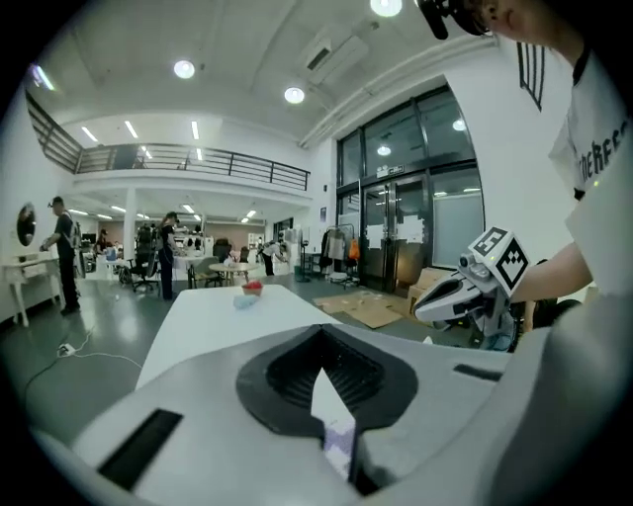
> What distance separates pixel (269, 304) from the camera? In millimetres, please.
Depth: 683 mm.
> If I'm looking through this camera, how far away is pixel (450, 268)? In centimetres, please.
316.8 cm from the camera.
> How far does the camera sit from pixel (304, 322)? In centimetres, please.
I'd say 53.3 cm.
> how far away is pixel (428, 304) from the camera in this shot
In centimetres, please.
The depth is 19.0 cm.
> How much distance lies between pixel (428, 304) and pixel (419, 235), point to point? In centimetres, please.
About 470.6 cm apart.
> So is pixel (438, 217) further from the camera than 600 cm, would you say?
nope
